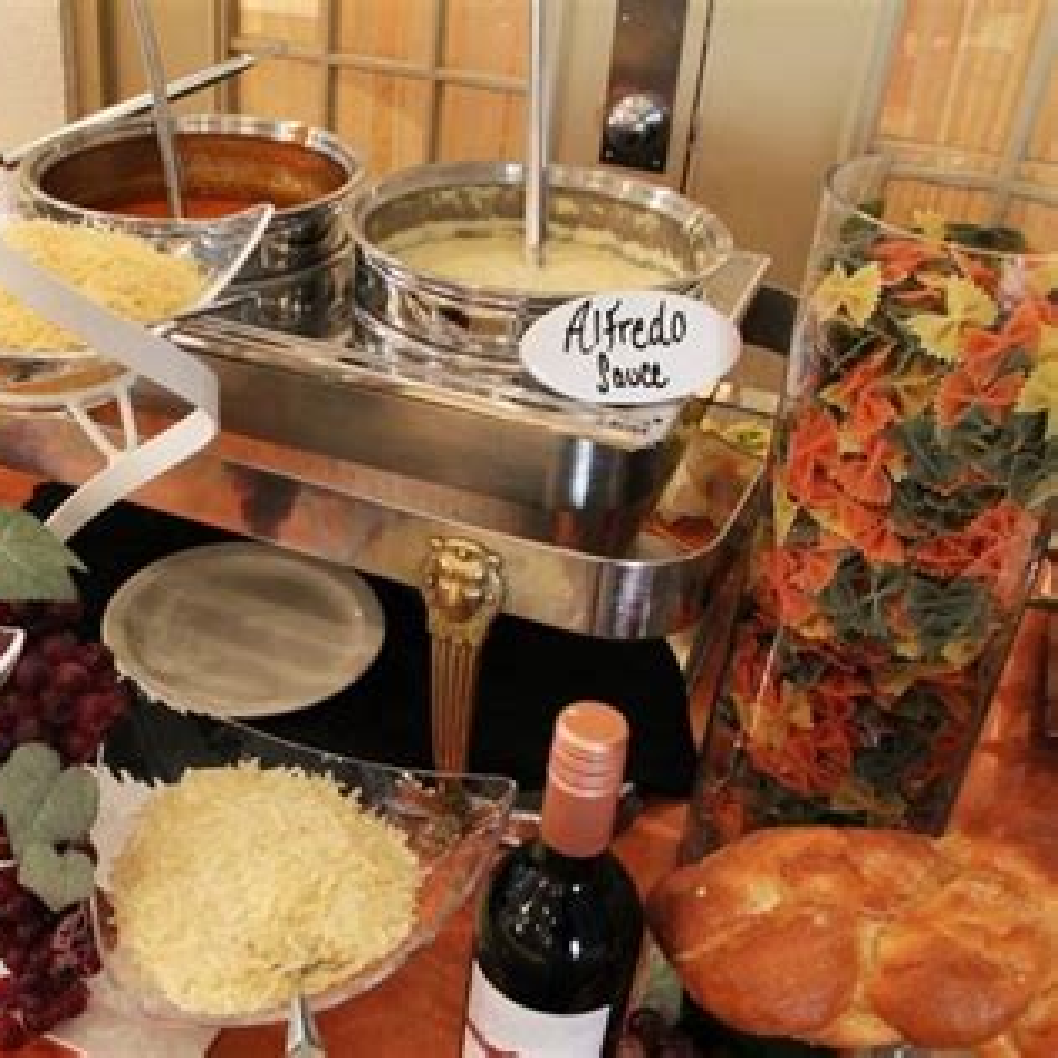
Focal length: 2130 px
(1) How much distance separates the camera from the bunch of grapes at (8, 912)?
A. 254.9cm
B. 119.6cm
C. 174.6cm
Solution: B. 119.6cm
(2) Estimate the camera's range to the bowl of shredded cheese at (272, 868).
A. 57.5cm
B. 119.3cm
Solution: B. 119.3cm
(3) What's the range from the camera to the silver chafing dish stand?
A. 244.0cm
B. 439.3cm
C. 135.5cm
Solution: C. 135.5cm
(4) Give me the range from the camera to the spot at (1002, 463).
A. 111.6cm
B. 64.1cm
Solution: A. 111.6cm
